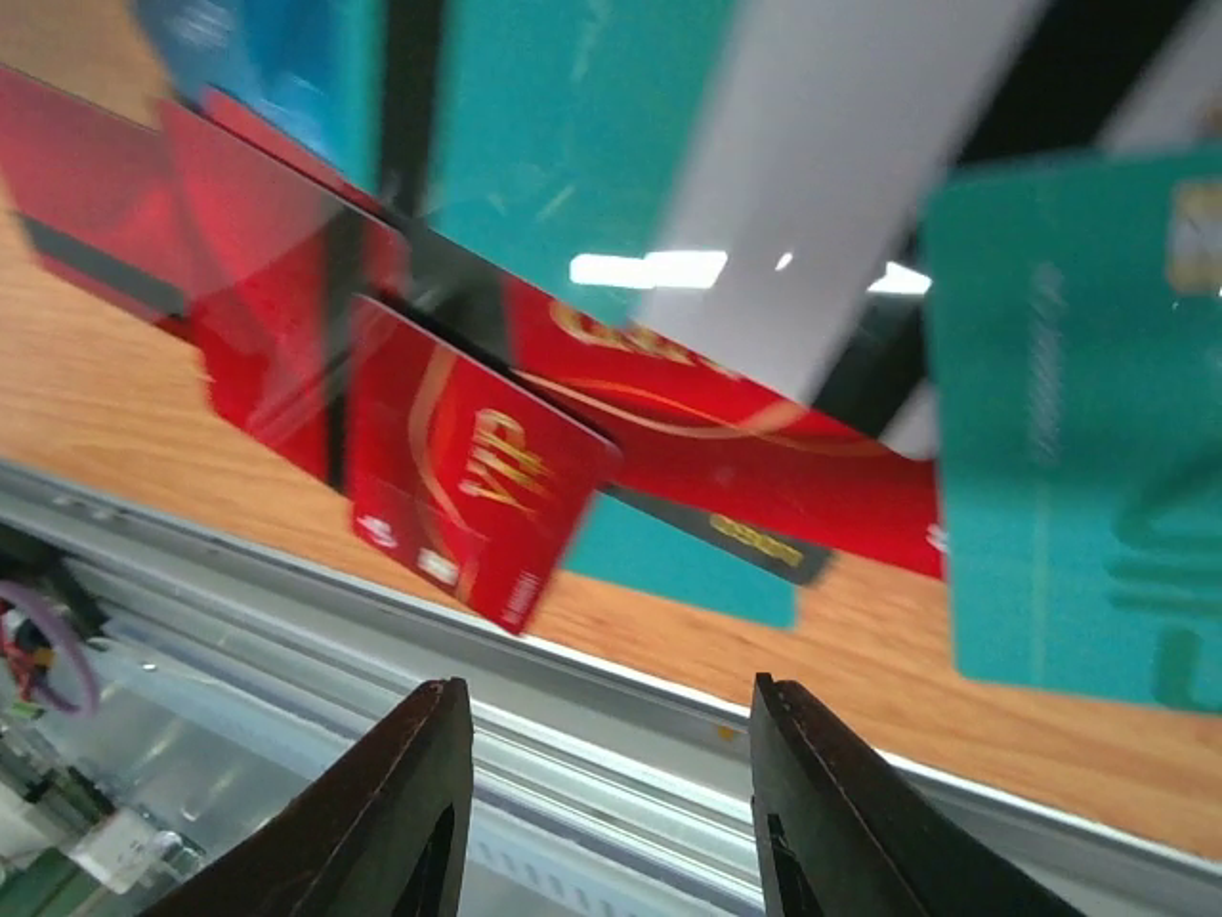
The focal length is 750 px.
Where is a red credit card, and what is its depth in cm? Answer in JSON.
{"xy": [478, 476], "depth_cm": 15.4}
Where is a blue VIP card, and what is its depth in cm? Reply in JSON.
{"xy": [1075, 268], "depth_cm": 8.2}
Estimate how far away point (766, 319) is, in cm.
10.2
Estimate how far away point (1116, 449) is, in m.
0.092
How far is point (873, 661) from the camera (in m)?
0.138
